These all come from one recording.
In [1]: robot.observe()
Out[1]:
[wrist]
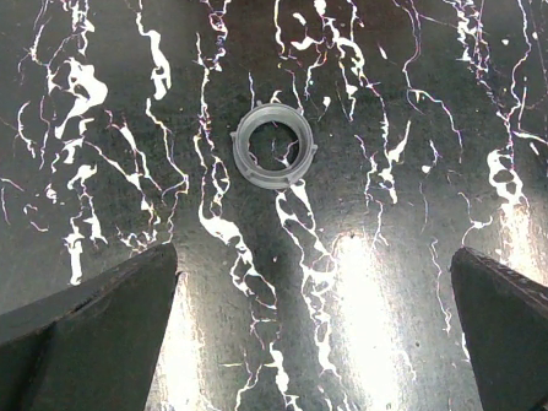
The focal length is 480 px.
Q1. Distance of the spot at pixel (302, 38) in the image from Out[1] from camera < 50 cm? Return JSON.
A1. {"estimate": true}

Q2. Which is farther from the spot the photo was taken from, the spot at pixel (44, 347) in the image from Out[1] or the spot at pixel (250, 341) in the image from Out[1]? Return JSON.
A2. {"estimate": "spot at pixel (250, 341) in the image from Out[1]"}

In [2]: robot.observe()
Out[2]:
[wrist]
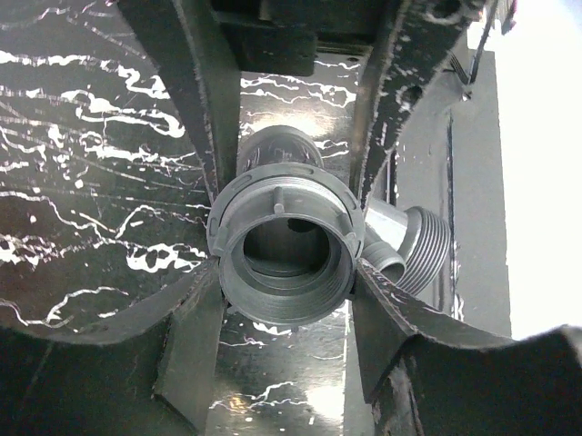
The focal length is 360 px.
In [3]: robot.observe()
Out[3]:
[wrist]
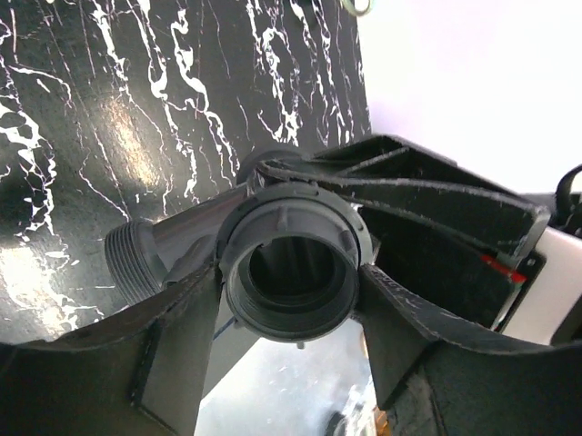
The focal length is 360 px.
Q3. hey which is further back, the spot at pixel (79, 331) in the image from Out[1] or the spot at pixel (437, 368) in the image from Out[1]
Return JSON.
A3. {"estimate": "spot at pixel (437, 368) in the image from Out[1]"}

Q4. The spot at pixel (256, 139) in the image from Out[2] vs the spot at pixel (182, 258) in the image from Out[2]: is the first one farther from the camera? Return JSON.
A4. {"estimate": false}

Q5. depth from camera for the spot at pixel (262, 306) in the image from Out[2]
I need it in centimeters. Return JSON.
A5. {"estimate_cm": 14.5}

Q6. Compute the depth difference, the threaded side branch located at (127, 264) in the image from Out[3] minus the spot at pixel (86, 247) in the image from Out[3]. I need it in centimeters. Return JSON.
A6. {"estimate_cm": -12.2}

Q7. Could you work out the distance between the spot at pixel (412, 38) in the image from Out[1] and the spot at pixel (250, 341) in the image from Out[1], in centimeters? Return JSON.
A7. {"estimate_cm": 25.8}

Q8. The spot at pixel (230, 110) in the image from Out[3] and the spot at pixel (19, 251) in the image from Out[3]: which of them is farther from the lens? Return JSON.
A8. {"estimate": "spot at pixel (230, 110) in the image from Out[3]"}

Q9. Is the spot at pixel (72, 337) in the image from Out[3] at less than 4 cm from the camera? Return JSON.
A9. {"estimate": false}

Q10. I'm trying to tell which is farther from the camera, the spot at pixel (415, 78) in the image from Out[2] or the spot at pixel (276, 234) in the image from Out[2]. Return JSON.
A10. {"estimate": "spot at pixel (276, 234) in the image from Out[2]"}

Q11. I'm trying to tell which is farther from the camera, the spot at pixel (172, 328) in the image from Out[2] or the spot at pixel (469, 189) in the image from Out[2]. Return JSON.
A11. {"estimate": "spot at pixel (469, 189) in the image from Out[2]"}

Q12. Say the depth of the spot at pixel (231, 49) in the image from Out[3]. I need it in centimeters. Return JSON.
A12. {"estimate_cm": 40.5}

